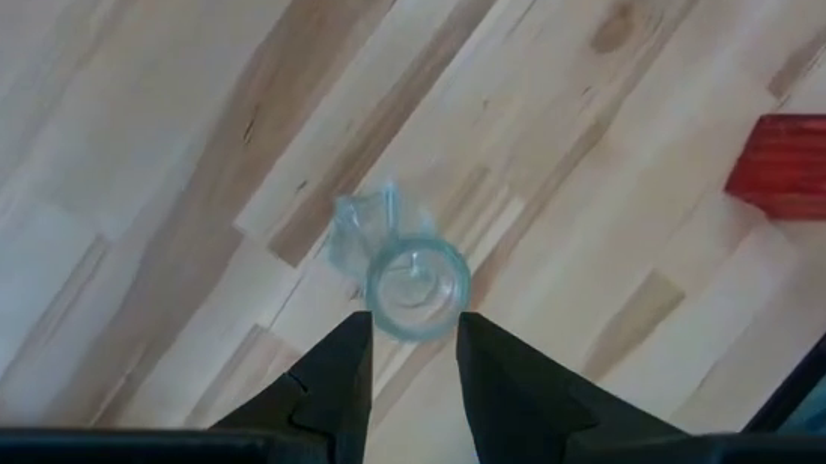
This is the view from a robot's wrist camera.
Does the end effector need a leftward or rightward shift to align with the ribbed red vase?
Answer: right
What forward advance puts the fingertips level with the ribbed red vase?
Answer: 0.173m
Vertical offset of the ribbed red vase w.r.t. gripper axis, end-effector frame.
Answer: 0.004m up
